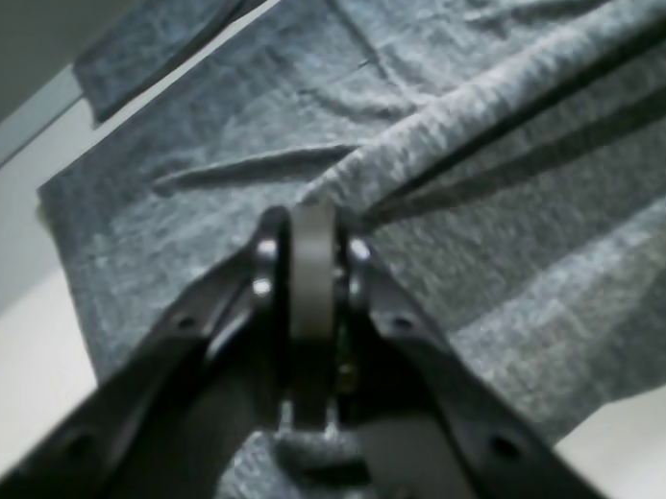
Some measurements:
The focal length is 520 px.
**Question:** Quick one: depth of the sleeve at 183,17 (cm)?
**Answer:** 46.2cm

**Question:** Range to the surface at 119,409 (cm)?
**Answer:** 6.5cm

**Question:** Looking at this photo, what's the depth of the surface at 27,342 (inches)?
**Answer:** 14.3in

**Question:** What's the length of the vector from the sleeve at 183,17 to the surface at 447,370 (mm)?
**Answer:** 469mm

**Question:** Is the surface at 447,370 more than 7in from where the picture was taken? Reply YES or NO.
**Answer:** NO

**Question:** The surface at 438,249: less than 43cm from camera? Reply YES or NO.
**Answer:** YES

